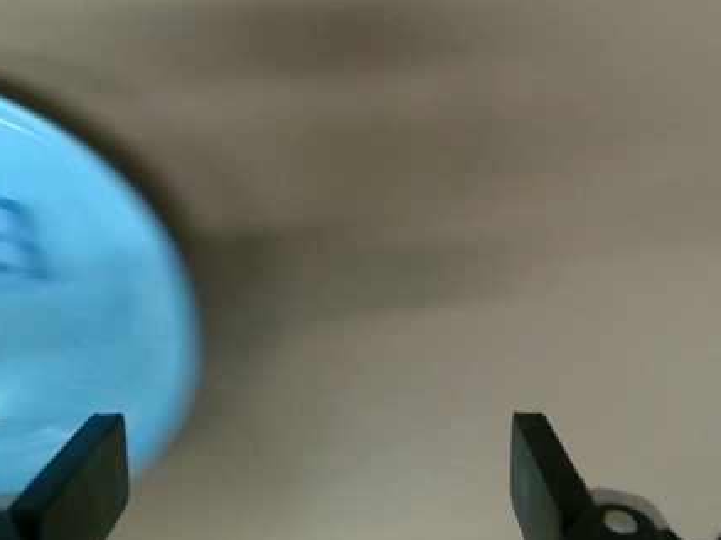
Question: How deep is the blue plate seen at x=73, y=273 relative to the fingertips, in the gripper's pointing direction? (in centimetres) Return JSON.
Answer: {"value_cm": 8.7}

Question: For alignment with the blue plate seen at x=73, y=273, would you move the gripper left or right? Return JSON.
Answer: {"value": "left"}

